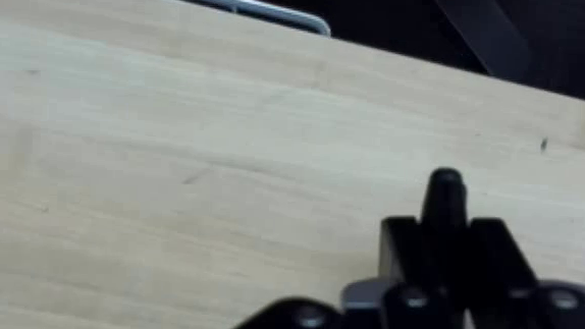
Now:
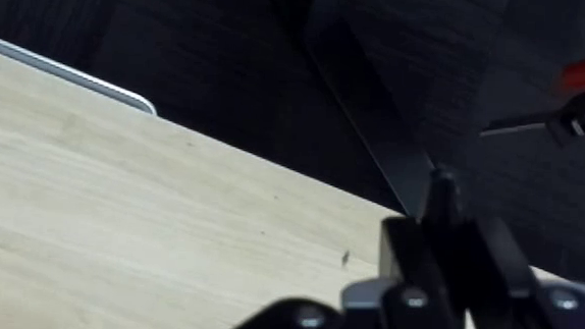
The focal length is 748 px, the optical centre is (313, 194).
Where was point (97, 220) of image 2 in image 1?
[351, 145]
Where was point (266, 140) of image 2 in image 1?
[331, 1]
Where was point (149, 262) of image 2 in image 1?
[394, 172]
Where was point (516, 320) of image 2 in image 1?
on the gripper
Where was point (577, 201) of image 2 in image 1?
out of view
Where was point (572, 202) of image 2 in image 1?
out of view
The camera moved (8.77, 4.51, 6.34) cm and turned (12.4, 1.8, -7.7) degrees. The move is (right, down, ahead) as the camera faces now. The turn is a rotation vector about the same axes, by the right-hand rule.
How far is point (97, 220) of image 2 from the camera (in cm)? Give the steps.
Same point in image 1: (351, 145)
Lens distortion: small
Corrected for the turn = (351, 145) rotated by (-12.4, -1.8, 7.7) degrees = (323, 311)
Shift in x = 323 - 97 = 226 px
Pixels from centre = 323 - 313 = 10 px
Depth = (focal length * move right - pixels from centre * move ahead) / shift = (748 * 8.77 - 10 * 6.34) / 226 = (6559.96 - 63.4) / 226 = 6496.56 / 226 = 28.7 cm
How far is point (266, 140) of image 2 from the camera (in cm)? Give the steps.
Same point in image 1: (331, 1)
Lens distortion: small
Corrected for the turn = (331, 1) rotated by (-12.4, -1.8, 7.7) degrees = (321, 169)
Shift in x = 321 - 266 = 55 px
Pixels from centre = 321 - 313 = 8 px
Depth = (focal length * move right - pixels from centre * move ahead) / shift = (748 * 8.77 - 8 * 6.34) / 55 = (6559.96 - 50.72) / 55 = 6509.24 / 55 = 118.3 cm
